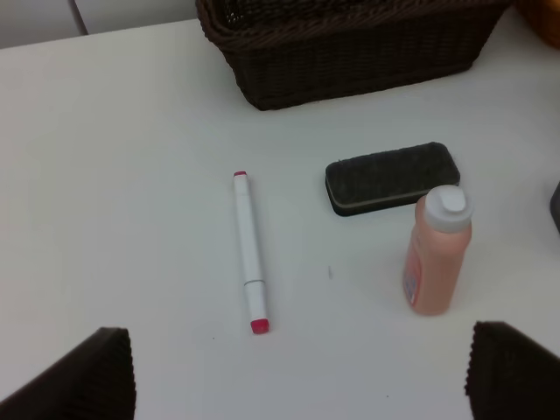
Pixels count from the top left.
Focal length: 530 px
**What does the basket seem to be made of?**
It seems to be made of dark woven wicker.

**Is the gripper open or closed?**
The gripper is open.

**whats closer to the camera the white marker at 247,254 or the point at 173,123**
white marker at 247,254

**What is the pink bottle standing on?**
It is standing on the white table.

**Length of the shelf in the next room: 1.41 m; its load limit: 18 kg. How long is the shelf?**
The shelf is 1.41 m long.

